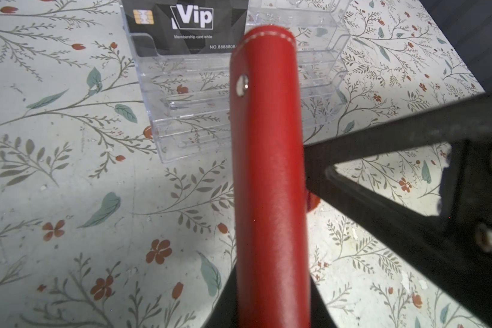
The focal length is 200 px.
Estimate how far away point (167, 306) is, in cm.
14.1
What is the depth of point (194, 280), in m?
0.15
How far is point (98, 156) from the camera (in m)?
0.16
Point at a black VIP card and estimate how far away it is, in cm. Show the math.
Location: (185, 9)
Edges: (124, 12), (246, 12)
Size in pixels = 246 - 124 = 122 px
Real size ≈ 8.4 cm
Depth = focal length * real size / size in pixels = 200 * 8.4 / 122 = 13.8 cm
